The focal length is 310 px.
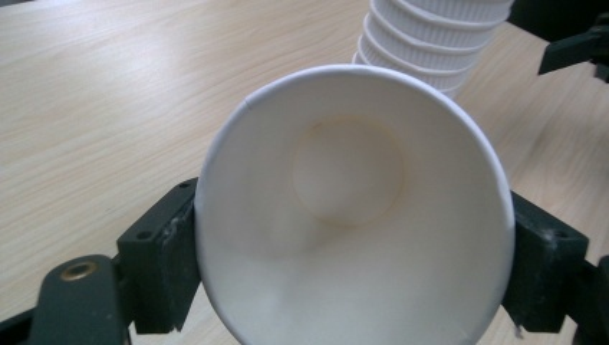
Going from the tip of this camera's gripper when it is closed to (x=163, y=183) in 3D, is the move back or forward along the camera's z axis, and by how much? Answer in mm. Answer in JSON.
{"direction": "forward", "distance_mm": 120}

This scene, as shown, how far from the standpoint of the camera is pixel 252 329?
80 millimetres

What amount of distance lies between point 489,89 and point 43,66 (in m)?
0.47

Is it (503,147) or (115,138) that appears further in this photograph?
(503,147)

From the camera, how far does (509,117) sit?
34.8 cm

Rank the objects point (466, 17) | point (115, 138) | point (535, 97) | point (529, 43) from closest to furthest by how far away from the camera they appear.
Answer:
1. point (466, 17)
2. point (115, 138)
3. point (535, 97)
4. point (529, 43)

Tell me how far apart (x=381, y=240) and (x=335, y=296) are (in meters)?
0.03

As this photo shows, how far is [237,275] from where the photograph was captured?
8.6 centimetres

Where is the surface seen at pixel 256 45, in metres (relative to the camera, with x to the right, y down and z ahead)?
(-0.054, -0.146, 0.357)

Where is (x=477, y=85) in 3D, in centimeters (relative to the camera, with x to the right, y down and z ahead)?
(21.3, -10.5, 37.7)

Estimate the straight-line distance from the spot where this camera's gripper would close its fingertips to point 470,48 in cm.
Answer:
13.0

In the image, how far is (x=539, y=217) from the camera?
70 mm

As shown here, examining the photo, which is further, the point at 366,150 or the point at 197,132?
the point at 197,132

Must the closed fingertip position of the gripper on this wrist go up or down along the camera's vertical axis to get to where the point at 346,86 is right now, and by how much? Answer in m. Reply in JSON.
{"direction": "up", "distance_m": 0.028}

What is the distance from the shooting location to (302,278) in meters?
0.10

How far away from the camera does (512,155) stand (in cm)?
30.9

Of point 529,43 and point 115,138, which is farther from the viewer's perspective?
point 529,43

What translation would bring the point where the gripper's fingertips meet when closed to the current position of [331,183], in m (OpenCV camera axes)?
(0.000, -0.002, 0.002)

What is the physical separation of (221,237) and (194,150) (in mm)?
187

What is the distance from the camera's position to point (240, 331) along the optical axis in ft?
0.26

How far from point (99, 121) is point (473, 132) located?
0.28m

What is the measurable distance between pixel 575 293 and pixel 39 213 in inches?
10.68

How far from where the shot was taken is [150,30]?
34.4 cm

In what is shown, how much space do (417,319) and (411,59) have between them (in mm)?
149

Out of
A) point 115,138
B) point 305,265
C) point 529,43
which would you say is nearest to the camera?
point 305,265

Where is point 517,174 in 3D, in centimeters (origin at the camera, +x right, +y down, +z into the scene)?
(20.5, 0.3, 29.5)

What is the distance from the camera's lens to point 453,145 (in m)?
0.08
